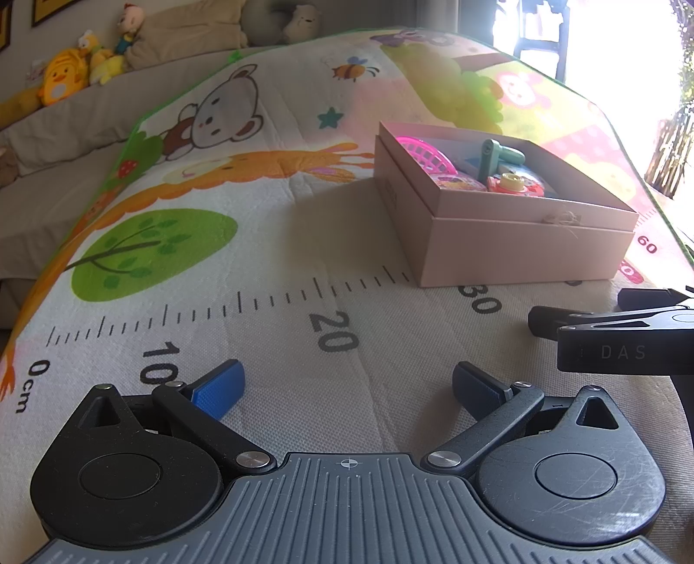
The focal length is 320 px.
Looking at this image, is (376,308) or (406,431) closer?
(406,431)

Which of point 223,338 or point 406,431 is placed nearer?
point 406,431

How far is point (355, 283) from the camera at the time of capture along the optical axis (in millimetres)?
212

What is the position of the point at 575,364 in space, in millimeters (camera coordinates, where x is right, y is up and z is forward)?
(103, -35, 118)

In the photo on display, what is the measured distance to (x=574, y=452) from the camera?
0.053 metres

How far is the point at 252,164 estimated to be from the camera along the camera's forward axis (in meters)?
0.397

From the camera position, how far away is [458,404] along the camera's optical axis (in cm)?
14.3

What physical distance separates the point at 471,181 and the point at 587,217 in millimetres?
102

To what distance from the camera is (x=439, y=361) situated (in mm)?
164

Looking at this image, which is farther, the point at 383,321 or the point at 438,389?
the point at 383,321

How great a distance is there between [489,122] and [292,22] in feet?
3.144

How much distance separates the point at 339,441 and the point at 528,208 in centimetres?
17.0

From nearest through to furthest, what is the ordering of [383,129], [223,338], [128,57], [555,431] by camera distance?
[555,431], [223,338], [383,129], [128,57]

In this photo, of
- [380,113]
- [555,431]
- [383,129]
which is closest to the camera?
[555,431]

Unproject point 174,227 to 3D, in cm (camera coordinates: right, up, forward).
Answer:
(-16.1, 5.4, 26.6)

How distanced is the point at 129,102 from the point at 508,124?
1223 millimetres

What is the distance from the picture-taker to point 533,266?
8.07 inches

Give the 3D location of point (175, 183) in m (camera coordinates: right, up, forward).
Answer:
(-0.216, 0.129, 0.351)

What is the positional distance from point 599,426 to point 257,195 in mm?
326

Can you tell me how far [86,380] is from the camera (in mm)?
136

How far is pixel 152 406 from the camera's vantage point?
0.270ft

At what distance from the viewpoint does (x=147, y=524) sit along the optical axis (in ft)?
0.118

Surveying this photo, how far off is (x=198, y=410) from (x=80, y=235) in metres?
0.367
